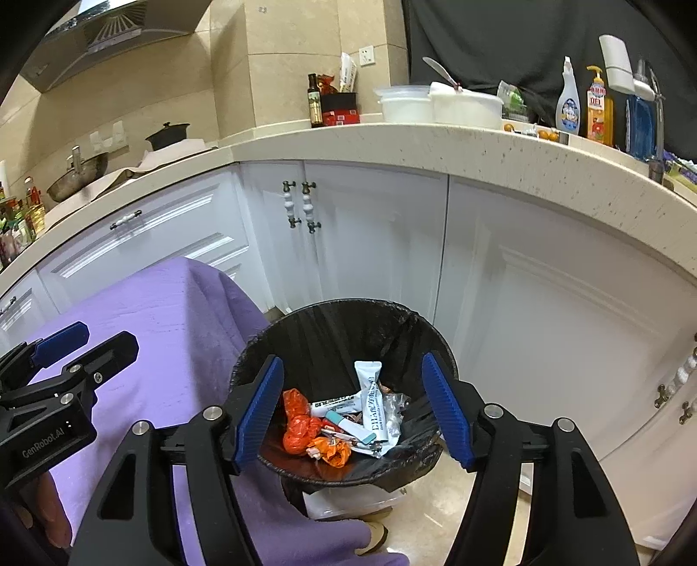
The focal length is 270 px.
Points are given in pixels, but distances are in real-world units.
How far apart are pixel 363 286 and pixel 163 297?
389mm

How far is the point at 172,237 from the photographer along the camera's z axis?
0.712 meters

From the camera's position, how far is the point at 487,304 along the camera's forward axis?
0.350 metres

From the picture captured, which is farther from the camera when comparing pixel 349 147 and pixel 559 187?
pixel 349 147

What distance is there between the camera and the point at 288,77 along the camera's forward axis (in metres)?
0.767

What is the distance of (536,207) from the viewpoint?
231 millimetres

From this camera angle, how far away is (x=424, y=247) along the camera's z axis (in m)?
0.398

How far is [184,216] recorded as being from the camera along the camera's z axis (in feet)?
2.348

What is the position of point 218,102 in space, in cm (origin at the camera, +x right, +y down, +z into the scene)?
(-66.8, -94.6, 95.2)

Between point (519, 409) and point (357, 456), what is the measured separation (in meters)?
0.282

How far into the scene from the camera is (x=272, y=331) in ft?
1.220

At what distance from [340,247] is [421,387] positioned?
334 mm

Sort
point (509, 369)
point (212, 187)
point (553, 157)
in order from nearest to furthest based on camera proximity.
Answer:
point (553, 157) < point (509, 369) < point (212, 187)

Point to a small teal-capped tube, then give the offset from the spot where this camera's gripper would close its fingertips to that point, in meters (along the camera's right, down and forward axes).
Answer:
[349,427], offset (-0.006, 0.151, 0.214)

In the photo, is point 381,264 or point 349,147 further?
point 381,264

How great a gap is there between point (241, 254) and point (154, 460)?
37.98 inches

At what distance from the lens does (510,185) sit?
22.5cm

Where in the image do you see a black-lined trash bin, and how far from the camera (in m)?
(331, 322), 0.404 m

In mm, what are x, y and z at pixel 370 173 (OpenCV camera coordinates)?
(30, -193, 402)
